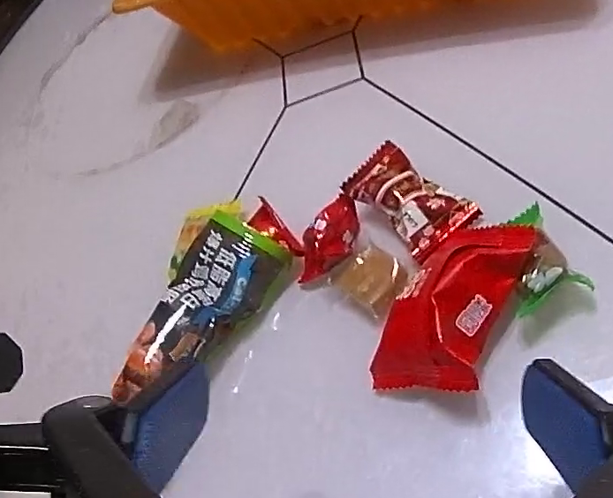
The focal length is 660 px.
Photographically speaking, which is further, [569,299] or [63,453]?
[569,299]

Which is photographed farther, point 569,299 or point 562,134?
point 562,134

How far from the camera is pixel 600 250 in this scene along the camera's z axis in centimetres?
23.6

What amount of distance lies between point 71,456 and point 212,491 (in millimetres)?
183

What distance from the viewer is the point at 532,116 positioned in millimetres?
284

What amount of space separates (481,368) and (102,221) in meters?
0.235

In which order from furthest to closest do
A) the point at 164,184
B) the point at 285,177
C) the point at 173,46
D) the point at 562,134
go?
the point at 173,46, the point at 164,184, the point at 285,177, the point at 562,134

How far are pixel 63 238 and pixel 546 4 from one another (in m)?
0.306

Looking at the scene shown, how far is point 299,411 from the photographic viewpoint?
25.4cm

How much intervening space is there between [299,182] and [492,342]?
0.130m

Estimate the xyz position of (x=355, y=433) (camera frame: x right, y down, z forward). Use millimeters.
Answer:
(17, 69, 239)

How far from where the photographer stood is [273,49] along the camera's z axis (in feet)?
1.286

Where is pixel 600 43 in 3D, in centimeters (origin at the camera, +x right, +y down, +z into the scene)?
(14.3, -10.1, 29.0)

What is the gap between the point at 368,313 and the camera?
10.44 inches

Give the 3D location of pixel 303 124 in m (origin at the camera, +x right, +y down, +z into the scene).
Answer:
(-0.002, -0.065, 0.342)

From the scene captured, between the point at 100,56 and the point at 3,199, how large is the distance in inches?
5.40

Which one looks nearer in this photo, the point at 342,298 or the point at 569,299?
the point at 569,299

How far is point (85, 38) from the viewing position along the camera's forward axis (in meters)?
0.516

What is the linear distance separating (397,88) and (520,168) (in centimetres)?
8.8

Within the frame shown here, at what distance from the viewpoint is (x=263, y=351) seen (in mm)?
275

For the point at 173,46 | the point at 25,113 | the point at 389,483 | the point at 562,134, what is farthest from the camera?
the point at 25,113

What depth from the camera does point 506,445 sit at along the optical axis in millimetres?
213

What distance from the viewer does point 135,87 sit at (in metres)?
0.433
